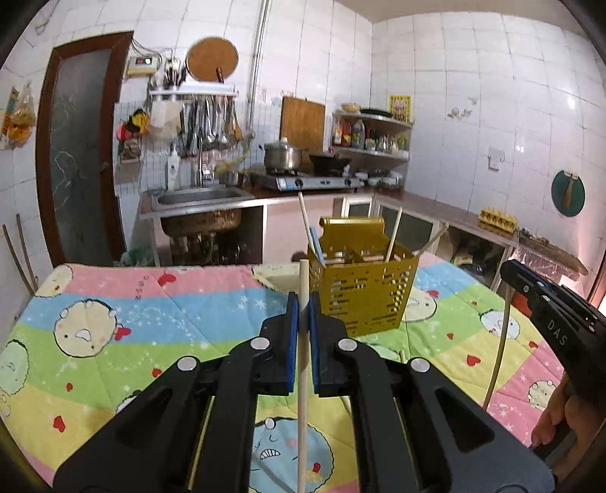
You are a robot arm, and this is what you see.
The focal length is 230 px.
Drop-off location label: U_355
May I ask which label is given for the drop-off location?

U_355

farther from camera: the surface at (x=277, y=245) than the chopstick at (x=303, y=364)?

yes

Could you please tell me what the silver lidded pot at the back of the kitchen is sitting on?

The silver lidded pot is sitting on the stove.

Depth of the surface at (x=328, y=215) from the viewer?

5.1 feet

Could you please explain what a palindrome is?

A palindrome is a word or phrase that reads the same forwards and backwards, such as "level".

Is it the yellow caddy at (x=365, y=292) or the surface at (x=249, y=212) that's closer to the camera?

the yellow caddy at (x=365, y=292)

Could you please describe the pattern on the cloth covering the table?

The cloth has colourful pastel bands with cartoon faces and small red hearts.

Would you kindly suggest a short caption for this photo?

Robot gripper at work in a tiled kitchen

